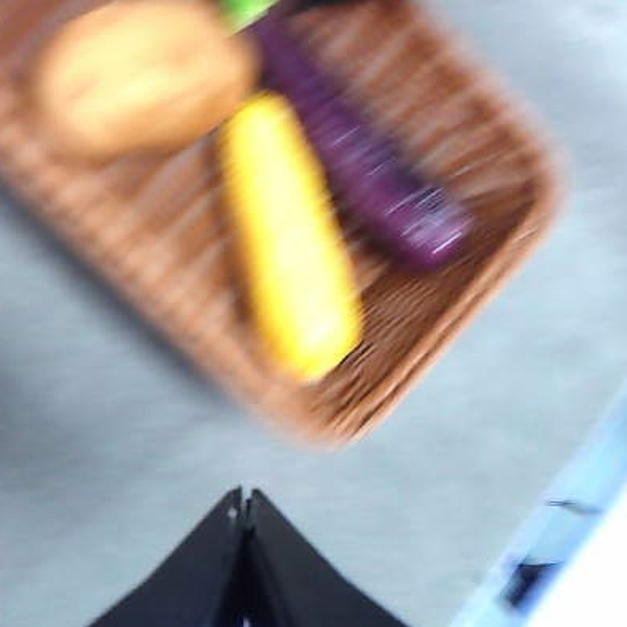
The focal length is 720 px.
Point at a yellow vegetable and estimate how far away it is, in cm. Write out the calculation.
Location: (293, 258)
Edges: (248, 100), (326, 373)
Size in the image = √((326 − 248)² + (373 − 100)²) = 284 px
True size ≈ 15.3 cm
Distance = focal length × true size ÷ size in the image = 720 × 15.3 ÷ 284 = 38.8 cm
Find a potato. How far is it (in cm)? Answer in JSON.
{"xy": [145, 72], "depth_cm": 34.1}
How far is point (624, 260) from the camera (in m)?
0.523
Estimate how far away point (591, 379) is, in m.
0.475
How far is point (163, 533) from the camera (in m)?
0.371
